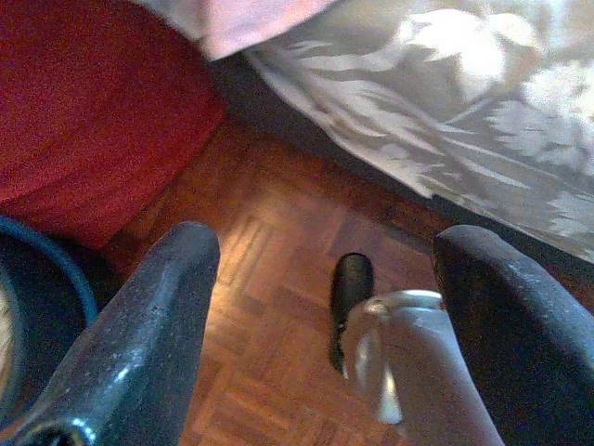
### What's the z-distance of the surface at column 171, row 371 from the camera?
Approx. 64mm.

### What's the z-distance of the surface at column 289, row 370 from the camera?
Approx. 622mm.

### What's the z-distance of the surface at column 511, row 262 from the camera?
Approx. 74mm.

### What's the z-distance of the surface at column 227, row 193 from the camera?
Approx. 648mm.

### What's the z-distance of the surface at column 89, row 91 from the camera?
Approx. 382mm.

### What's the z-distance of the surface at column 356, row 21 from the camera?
Approx. 234mm.

